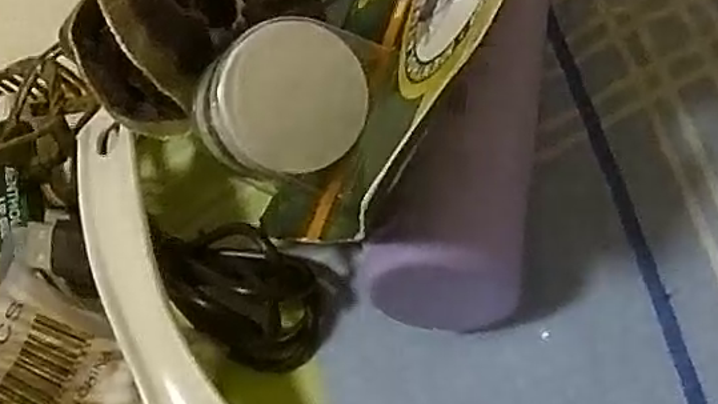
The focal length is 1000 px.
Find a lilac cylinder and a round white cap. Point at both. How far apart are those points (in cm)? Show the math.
Lilac cylinder: pixel (474, 171), depth ~ 18.3 cm
Round white cap: pixel (288, 91), depth ~ 20.3 cm
Difference in the image plane ~ 4.3 cm
Depth difference = 20.3 - 18.3 = 2.0 cm
Total distance = sqrt(difference in the image plane**2 + depth difference**2) = sqrt(4.3**2 + 2.0**2) = 4.7 cm
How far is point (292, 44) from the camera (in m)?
0.202
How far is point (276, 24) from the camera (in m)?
0.201
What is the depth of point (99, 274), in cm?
23.1
